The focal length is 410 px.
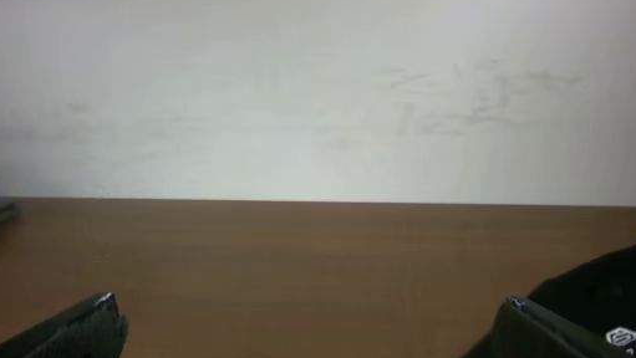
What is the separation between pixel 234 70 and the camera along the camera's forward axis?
0.607 meters

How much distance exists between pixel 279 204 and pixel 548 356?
59.4 cm

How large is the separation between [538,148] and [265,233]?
405mm

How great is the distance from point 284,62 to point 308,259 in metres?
0.287

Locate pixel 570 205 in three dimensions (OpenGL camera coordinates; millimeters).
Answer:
(369, -39, -597)

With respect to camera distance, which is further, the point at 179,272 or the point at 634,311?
the point at 179,272

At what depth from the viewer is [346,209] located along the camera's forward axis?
632mm

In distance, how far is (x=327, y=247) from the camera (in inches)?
20.82

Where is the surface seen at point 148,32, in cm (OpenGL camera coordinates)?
(-26.2, 22.6, -60.8)

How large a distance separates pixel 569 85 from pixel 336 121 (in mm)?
318

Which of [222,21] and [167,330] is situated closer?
[167,330]

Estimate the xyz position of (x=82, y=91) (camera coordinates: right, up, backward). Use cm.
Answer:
(-39.7, 14.8, -66.3)

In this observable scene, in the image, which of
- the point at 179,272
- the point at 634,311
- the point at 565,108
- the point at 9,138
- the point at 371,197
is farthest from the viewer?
the point at 9,138

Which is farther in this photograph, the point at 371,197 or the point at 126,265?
the point at 371,197

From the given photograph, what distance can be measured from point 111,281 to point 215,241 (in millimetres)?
137

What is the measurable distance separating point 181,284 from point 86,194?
15.42 inches

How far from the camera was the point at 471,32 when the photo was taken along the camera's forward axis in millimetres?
536

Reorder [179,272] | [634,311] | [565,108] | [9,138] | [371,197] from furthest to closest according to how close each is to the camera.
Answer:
[9,138] > [371,197] > [565,108] > [179,272] > [634,311]

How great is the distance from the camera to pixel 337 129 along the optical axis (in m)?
0.616

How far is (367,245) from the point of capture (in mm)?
530

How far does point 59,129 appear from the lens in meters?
0.699

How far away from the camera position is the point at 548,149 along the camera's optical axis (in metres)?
0.576

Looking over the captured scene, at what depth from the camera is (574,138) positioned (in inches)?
22.21
